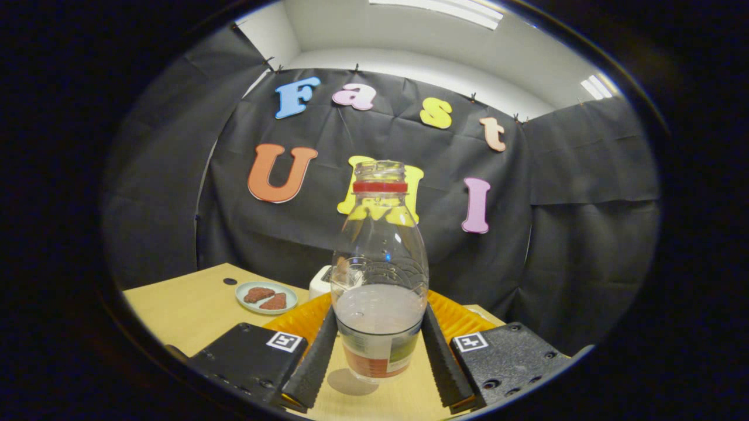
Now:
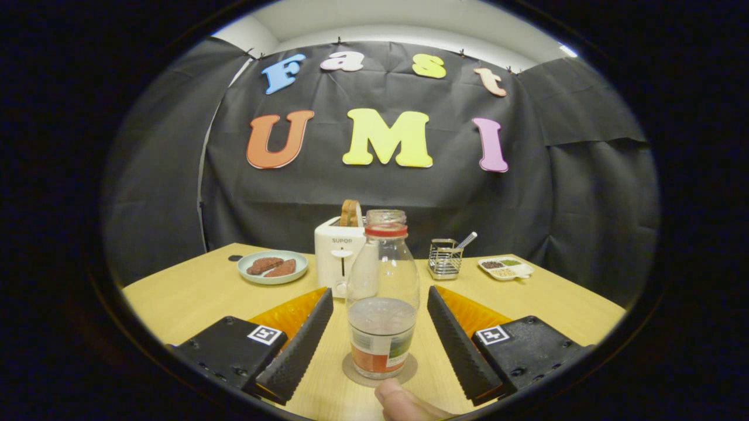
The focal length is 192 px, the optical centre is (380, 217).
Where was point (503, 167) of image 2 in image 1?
[484, 228]
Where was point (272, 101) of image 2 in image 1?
[280, 128]
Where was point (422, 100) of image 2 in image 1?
[421, 153]
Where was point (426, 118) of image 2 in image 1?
[421, 174]
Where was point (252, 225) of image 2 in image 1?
[246, 255]
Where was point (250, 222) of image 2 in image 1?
[245, 251]
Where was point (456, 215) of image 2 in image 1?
[432, 268]
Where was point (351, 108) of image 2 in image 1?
[354, 155]
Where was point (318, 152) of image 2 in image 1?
[315, 196]
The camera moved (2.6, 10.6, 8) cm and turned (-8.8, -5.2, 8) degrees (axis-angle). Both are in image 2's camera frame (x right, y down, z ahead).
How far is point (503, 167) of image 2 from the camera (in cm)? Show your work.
In image 1: (484, 228)
Lens distortion: too large to triangulate
Estimated depth ≈ 70.3 cm
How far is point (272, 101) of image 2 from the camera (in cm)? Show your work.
In image 1: (280, 128)
Lens distortion: too large to triangulate
Estimated depth ≈ 66.7 cm
